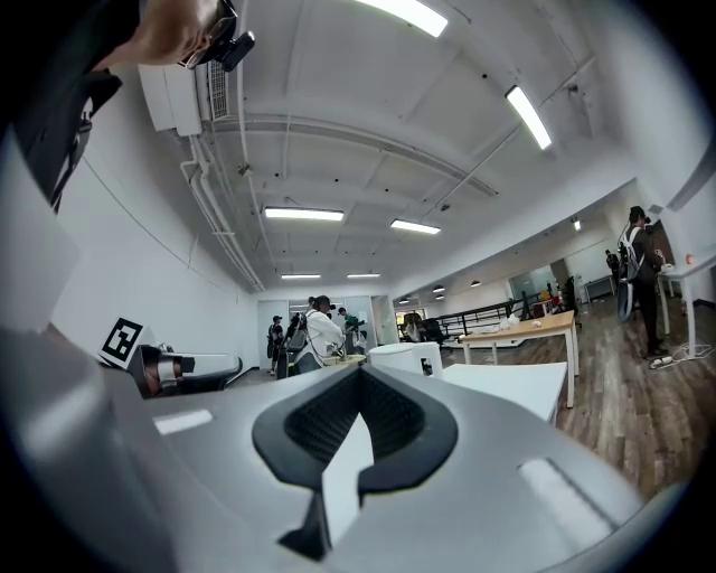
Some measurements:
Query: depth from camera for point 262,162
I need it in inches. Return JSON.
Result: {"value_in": 76.8}
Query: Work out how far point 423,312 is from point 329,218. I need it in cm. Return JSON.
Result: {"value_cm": 532.0}
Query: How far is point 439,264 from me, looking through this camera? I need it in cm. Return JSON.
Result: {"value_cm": 457.7}
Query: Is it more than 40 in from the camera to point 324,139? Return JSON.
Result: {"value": true}
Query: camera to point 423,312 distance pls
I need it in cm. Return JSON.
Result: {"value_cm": 635.7}
